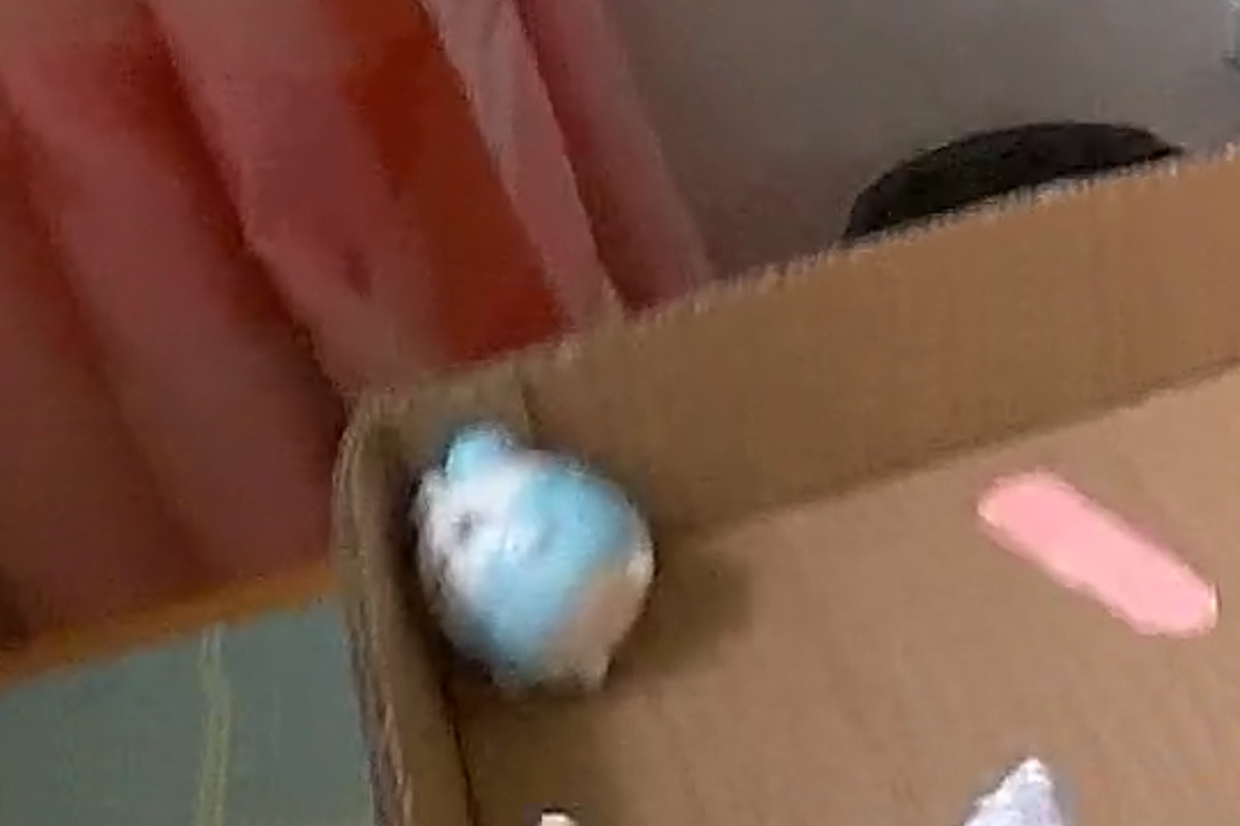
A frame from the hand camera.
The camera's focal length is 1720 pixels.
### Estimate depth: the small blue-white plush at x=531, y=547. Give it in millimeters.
346 mm.

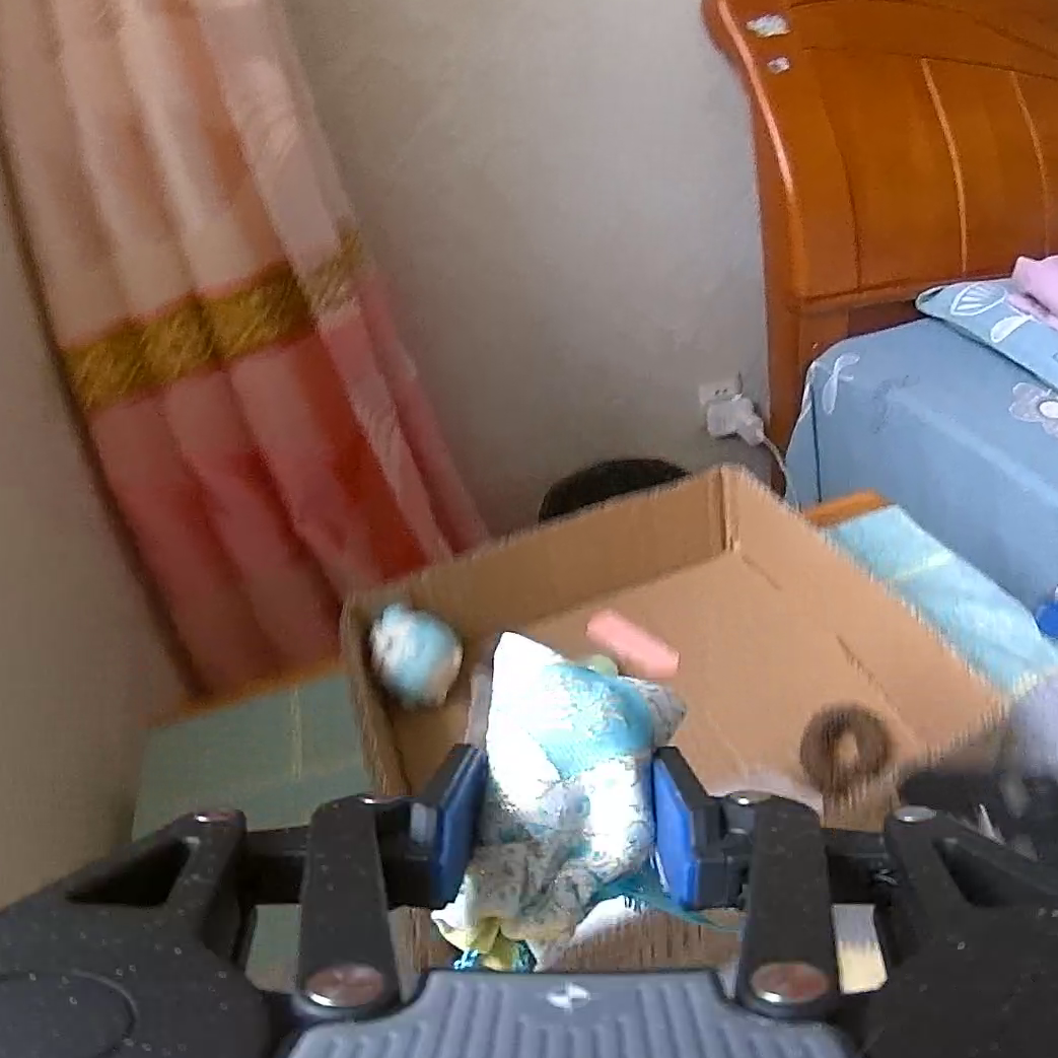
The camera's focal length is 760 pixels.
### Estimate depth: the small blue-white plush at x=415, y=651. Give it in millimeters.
401 mm.

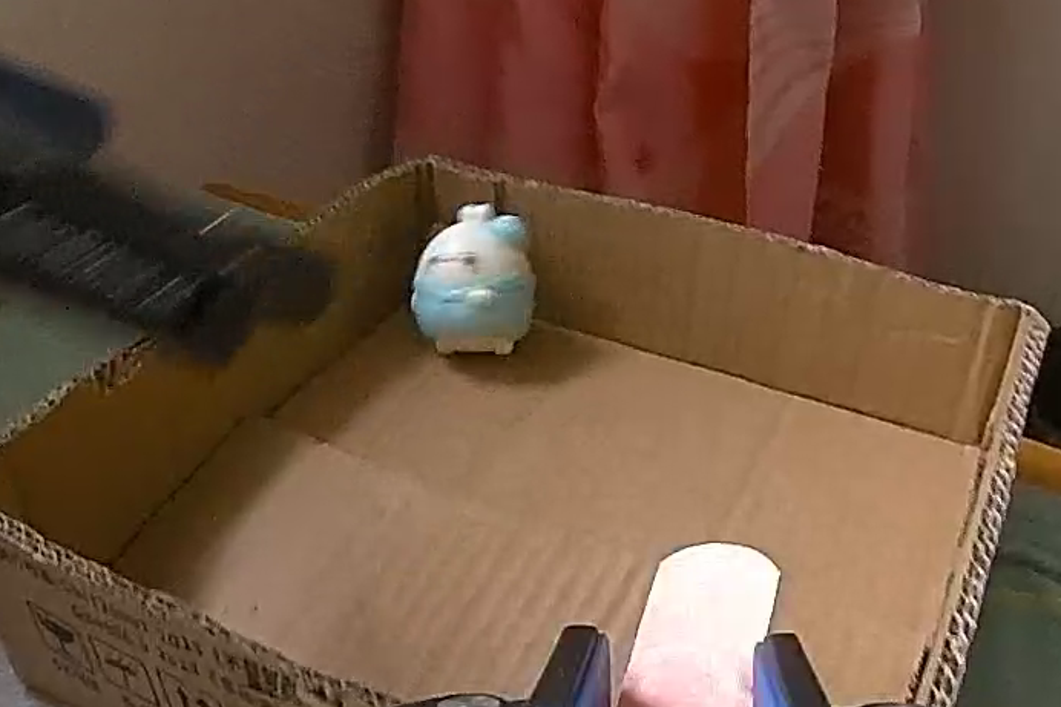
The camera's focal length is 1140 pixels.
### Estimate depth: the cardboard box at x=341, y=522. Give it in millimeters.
353 mm.

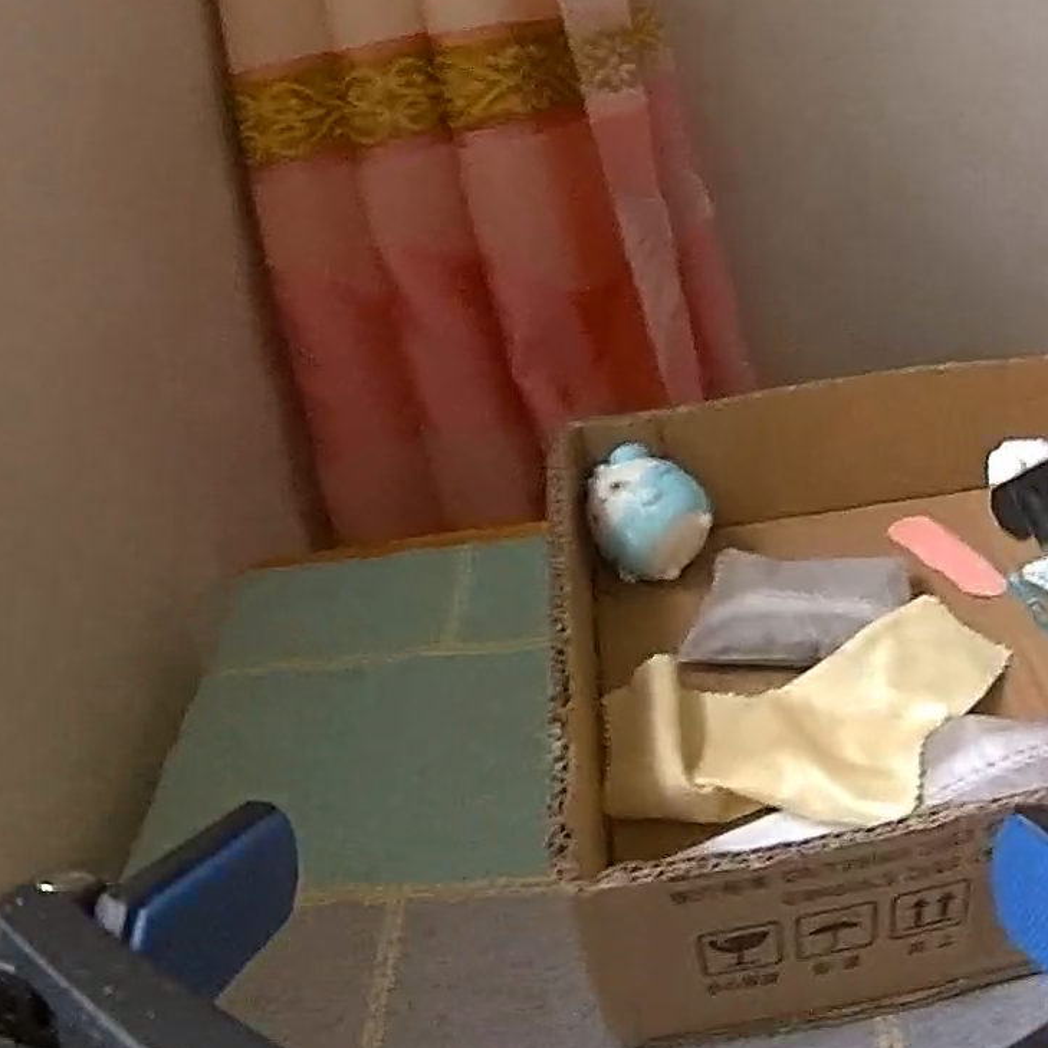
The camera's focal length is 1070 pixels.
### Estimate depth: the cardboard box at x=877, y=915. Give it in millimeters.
251 mm.

